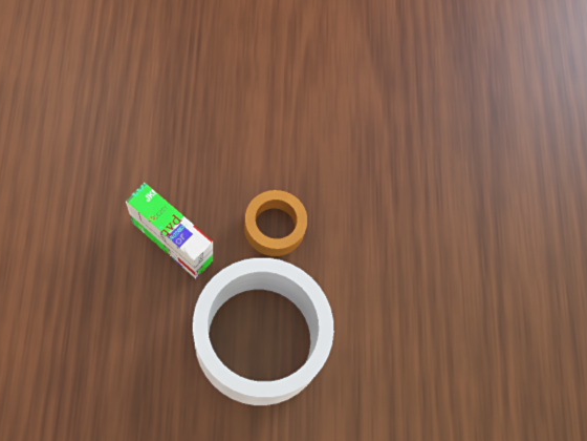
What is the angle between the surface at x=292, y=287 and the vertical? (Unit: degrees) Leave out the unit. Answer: 1
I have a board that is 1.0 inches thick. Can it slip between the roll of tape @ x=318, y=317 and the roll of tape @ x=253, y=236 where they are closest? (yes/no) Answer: no
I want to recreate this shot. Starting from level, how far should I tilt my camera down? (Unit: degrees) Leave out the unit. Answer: 69
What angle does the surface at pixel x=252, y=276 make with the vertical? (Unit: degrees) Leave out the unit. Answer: 1
